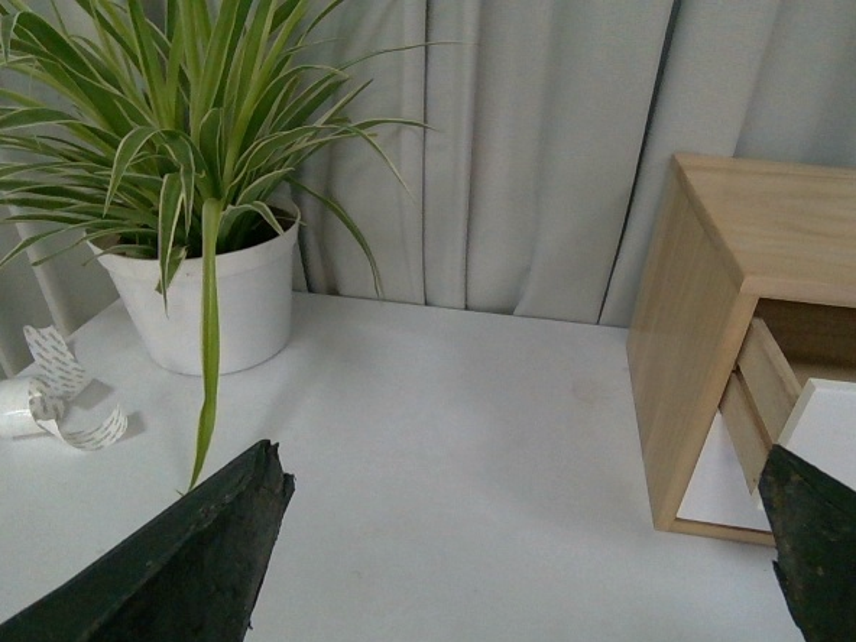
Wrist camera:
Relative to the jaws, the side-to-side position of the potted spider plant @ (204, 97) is 19.5cm to the left.
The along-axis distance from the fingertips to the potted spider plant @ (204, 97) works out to 37.0cm.
